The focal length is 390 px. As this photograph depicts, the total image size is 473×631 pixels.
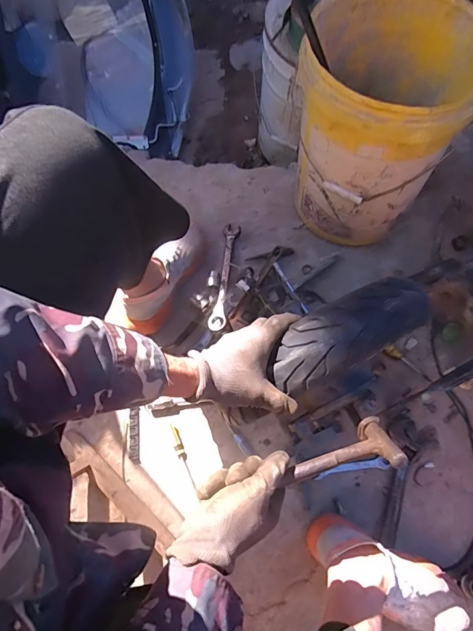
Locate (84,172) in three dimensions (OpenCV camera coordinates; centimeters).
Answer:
(-14.2, -13.4, 38.9)

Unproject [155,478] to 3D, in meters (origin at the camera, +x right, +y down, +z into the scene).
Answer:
(-0.154, 0.313, 0.740)

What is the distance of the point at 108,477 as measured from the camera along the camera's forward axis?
721mm

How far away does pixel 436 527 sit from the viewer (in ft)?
2.269

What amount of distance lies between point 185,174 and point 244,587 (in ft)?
2.964

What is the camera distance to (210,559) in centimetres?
33.8

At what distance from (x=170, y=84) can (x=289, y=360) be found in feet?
3.382

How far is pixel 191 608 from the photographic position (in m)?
0.312

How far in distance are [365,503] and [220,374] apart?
46.8 centimetres

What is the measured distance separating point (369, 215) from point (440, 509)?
22.84 inches

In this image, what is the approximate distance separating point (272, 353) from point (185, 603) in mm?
266

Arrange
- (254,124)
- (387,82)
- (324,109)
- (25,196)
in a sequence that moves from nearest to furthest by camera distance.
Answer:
(25,196), (324,109), (387,82), (254,124)

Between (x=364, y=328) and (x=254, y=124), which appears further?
(x=254, y=124)

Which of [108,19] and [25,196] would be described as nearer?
[25,196]

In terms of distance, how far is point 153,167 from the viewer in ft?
3.329

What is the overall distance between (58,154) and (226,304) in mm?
512

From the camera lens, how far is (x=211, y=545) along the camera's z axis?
349mm

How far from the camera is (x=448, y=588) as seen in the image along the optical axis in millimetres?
588

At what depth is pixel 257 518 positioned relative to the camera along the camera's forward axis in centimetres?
36.5

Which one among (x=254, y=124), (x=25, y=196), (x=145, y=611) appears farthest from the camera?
(x=254, y=124)

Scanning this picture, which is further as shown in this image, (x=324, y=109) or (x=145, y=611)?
(x=324, y=109)

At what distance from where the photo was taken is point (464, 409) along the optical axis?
0.765 meters

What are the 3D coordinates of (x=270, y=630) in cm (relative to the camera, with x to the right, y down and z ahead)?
(5.9, 54.5, 63.9)
